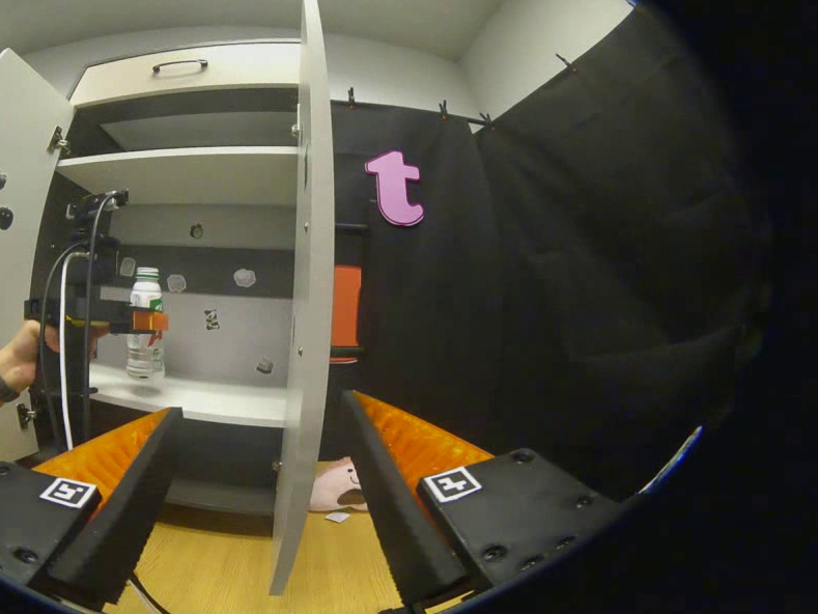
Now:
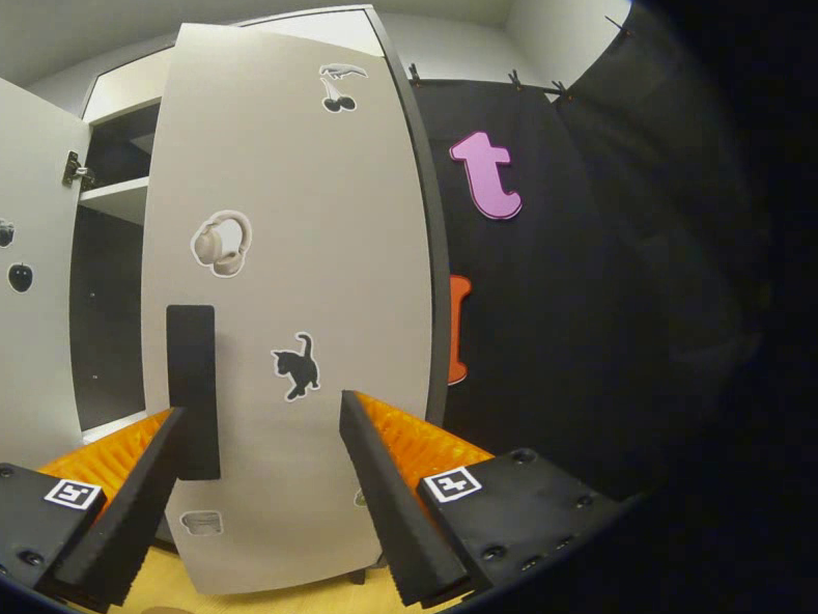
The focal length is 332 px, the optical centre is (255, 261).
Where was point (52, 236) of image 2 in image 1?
[32, 190]
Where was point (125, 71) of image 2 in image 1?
[115, 65]
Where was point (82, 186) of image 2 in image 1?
[60, 154]
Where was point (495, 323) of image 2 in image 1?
[388, 311]
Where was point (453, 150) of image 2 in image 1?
[368, 165]
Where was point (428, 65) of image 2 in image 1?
[367, 90]
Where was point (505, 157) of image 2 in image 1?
[415, 174]
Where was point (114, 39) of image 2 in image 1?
[91, 27]
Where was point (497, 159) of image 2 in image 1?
[407, 175]
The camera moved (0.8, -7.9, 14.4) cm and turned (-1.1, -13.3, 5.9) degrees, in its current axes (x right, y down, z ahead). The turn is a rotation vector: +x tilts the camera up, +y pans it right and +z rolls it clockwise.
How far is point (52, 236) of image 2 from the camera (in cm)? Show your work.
Match in image 1: (32, 190)
Lens distortion: too large to triangulate
Depth ≈ 44.3 cm
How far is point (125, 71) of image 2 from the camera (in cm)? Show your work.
Match in image 1: (115, 65)
Lens distortion: too large to triangulate
Depth ≈ 51.1 cm
